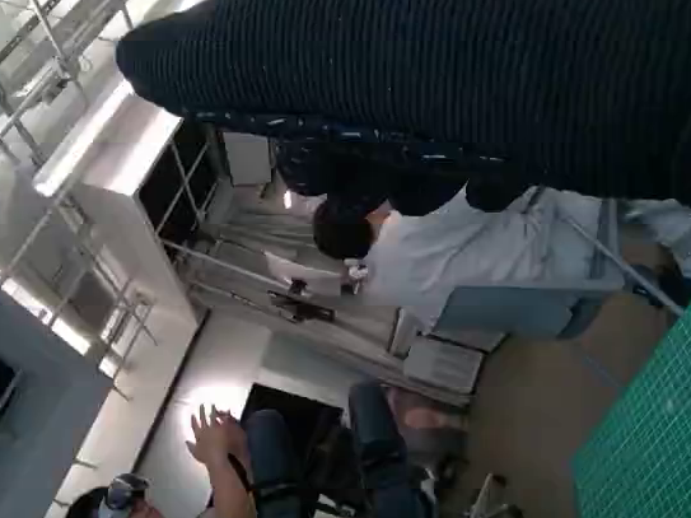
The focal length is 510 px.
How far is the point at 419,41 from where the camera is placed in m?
0.063

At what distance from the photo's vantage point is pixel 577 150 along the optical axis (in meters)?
0.061

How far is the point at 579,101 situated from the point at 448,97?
0.015m

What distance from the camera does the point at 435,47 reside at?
63mm

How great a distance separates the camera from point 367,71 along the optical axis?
6.6 cm

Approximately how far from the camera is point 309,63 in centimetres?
6.9

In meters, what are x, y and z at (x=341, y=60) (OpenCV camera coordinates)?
(0.000, -0.026, 0.067)

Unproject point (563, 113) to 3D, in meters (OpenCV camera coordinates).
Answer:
(0.026, -0.017, 0.060)

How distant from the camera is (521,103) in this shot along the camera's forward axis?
6.1 cm

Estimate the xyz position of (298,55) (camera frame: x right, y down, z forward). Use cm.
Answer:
(-0.6, -2.7, 6.9)

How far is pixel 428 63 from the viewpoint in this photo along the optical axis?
64mm

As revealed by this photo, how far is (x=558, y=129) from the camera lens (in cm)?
6.1

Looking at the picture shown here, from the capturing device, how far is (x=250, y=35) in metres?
0.072
